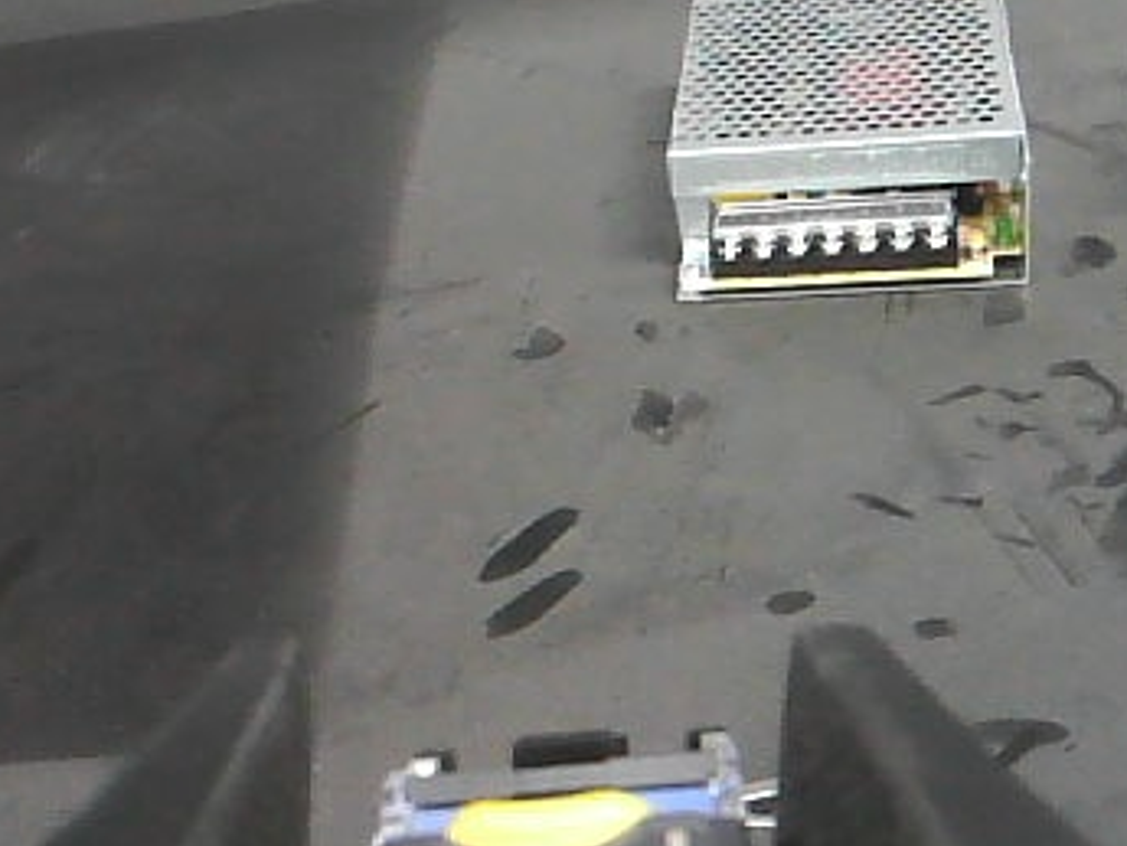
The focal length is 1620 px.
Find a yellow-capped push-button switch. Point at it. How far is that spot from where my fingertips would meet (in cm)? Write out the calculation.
Where the fingertips would meet: at (551, 744), depth ≈ 12.0 cm
Yellow-capped push-button switch: at (547, 831), depth ≈ 10.8 cm
Forward = object depth − fingertip depth = 10.8 − 12.0 = -1.2 cm
Right of the fingertips ≈ 0.0 cm
Down from the fingertips ≈ 0.3 cm
Straight-line distance = √(forward² + right² + down²) = √((-1.2)² + 0.0² + 0.3²) = 1.2 cm
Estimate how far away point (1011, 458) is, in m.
0.390
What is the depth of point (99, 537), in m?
0.423
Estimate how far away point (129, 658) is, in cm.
38.5
